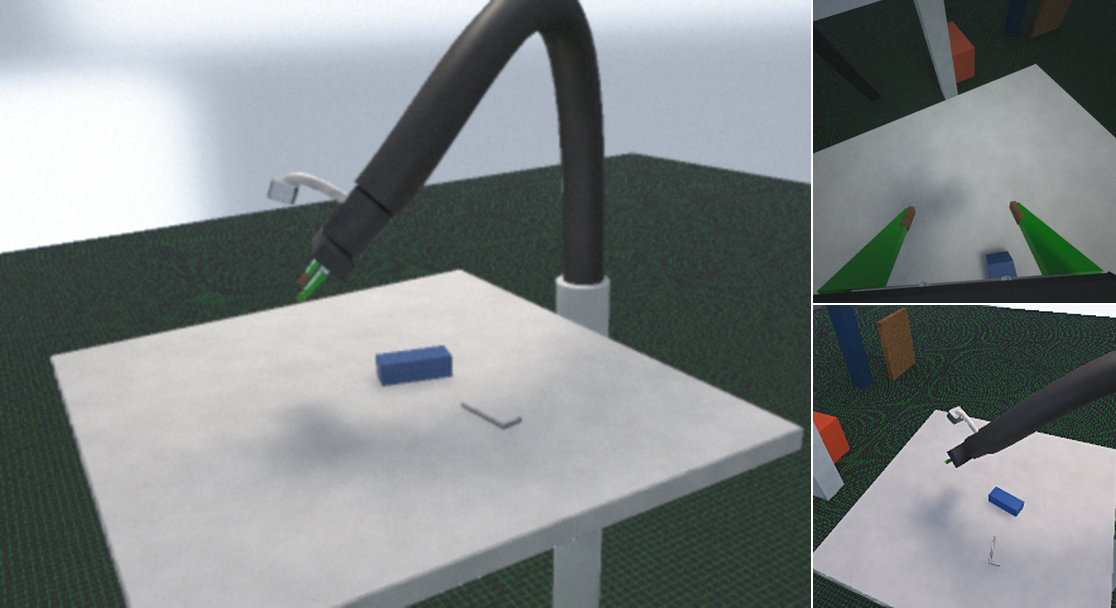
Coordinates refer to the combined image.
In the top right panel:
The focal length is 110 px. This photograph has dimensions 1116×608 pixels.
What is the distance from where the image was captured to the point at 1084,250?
0.657 ft

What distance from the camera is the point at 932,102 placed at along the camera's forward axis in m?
1.353

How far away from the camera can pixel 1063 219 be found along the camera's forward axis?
0.716 feet

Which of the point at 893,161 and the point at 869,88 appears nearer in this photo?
the point at 893,161

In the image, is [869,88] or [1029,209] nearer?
[1029,209]

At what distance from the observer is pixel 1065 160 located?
0.256m

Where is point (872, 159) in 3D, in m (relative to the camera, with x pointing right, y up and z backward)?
(-0.237, -0.019, -0.291)

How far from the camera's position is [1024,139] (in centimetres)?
28.0

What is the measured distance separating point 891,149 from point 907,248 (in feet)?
0.732

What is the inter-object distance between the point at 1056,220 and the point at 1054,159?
0.416ft

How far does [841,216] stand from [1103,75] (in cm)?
240.9

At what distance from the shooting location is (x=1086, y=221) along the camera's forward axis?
21.4 centimetres

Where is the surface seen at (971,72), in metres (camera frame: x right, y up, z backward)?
(0.084, 0.976, -1.398)

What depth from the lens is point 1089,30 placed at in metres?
1.613

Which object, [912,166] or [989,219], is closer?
[989,219]

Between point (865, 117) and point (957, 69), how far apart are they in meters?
1.232

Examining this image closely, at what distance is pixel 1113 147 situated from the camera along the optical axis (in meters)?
0.259
